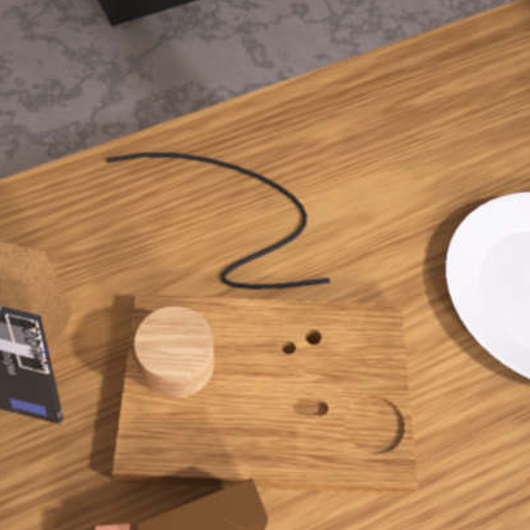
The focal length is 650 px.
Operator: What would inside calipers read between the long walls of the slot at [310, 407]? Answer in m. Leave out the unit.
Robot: 0.011
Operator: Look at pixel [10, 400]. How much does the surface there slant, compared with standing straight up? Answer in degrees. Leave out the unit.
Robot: 15
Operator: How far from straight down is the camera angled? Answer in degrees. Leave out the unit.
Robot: 30
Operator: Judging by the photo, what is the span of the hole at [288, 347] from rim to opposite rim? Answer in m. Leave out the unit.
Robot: 0.011
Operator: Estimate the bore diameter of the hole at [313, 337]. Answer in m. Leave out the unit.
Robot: 0.013
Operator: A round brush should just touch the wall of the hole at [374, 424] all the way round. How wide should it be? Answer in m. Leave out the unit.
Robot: 0.042
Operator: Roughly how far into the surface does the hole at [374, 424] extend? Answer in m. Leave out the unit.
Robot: 0.005
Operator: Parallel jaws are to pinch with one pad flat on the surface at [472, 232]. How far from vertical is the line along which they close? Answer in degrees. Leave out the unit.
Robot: 25
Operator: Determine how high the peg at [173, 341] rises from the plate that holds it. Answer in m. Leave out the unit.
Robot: 0.040
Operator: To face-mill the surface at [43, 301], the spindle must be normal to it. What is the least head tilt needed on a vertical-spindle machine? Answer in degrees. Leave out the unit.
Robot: 90
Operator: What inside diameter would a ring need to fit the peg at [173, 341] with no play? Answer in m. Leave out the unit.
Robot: 0.053
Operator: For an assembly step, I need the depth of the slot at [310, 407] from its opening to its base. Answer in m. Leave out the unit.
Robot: 0.007
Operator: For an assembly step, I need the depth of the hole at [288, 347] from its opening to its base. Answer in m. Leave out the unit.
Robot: 0.011
